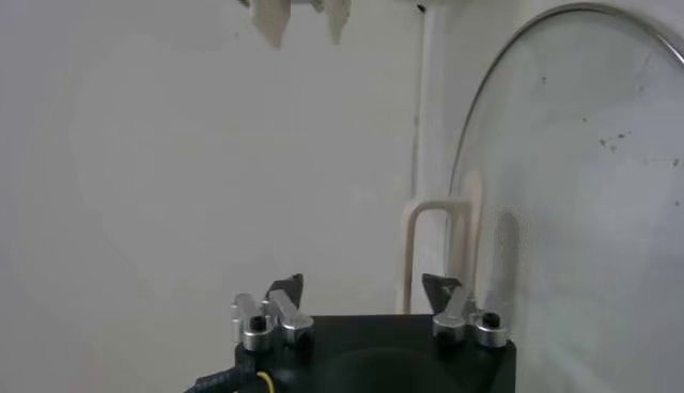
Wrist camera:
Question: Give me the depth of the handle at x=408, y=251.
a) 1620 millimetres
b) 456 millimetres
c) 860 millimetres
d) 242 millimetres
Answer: d)

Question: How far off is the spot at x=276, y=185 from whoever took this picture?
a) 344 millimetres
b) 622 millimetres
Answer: b)

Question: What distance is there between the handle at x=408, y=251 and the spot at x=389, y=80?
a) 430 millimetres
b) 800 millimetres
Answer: a)

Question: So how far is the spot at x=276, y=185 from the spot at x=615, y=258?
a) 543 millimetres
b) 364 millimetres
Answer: a)

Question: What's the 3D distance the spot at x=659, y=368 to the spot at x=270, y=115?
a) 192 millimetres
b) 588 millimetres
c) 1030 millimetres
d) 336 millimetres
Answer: b)

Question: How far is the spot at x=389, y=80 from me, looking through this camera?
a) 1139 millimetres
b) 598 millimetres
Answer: b)

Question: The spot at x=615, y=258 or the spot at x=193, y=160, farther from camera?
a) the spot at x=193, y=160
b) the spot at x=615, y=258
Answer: a)

